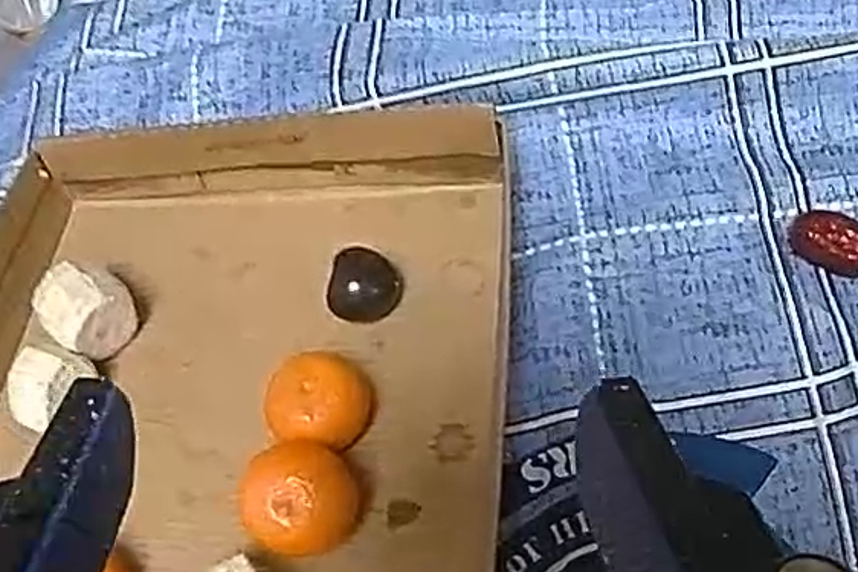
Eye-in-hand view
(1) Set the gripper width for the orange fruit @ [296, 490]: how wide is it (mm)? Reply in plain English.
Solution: The estimated width of the orange fruit @ [296, 490] is 36 mm.
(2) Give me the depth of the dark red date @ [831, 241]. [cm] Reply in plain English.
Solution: Relative to the camera, the dark red date @ [831, 241] sits at a depth of 28.8 cm.
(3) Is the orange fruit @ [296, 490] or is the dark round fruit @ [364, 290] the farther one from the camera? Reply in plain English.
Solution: Of the pair the orange fruit @ [296, 490] and the dark round fruit @ [364, 290], the one farther out is the dark round fruit.
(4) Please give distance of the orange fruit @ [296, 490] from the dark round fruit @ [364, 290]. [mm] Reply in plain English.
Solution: Measured in 3D, the distance from the orange fruit @ [296, 490] to the dark round fruit @ [364, 290] is 81 mm.
